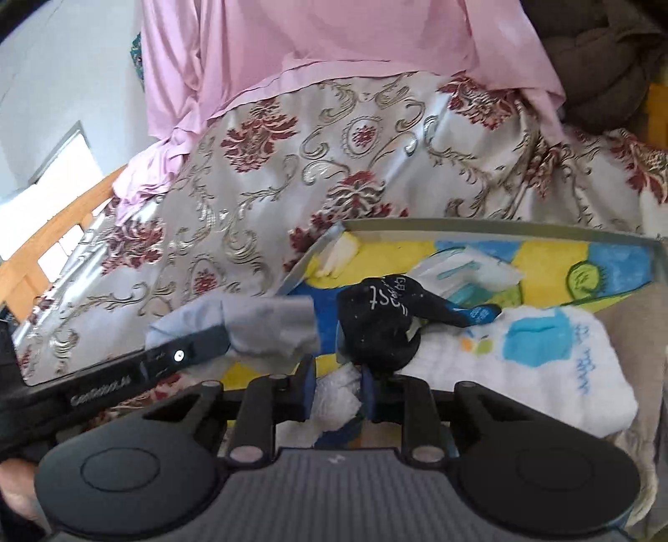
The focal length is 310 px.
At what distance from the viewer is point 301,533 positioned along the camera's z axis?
0.037m

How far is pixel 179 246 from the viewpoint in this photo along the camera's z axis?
1.344 ft

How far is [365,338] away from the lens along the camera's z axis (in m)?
0.134

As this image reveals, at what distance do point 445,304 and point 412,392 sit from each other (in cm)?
9.0

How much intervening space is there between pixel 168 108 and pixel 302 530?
111.0 cm

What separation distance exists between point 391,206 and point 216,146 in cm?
37.0

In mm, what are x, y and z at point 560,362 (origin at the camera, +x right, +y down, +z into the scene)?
(102, 34, 113)

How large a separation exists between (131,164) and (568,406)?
2.911ft

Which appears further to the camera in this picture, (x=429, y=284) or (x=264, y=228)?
(x=264, y=228)

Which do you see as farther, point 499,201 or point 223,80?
point 223,80

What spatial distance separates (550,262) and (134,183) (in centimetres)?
77.0

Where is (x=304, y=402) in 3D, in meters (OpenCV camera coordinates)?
(-0.010, 0.034, 0.089)

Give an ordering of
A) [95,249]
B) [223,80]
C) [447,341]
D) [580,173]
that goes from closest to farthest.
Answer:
[447,341]
[580,173]
[95,249]
[223,80]

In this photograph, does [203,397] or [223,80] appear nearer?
[203,397]

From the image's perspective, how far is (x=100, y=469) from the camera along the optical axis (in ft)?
0.128

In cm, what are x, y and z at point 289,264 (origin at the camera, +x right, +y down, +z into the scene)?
(-5.9, -3.0, 36.8)

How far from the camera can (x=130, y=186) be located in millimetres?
561

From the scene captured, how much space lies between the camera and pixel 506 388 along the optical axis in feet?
0.372

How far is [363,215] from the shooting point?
13.73 inches

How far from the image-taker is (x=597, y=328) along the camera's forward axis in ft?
0.407

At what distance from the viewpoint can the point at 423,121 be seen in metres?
0.342

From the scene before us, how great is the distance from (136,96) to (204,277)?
1044 millimetres

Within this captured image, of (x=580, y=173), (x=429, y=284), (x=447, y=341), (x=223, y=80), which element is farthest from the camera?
(x=223, y=80)
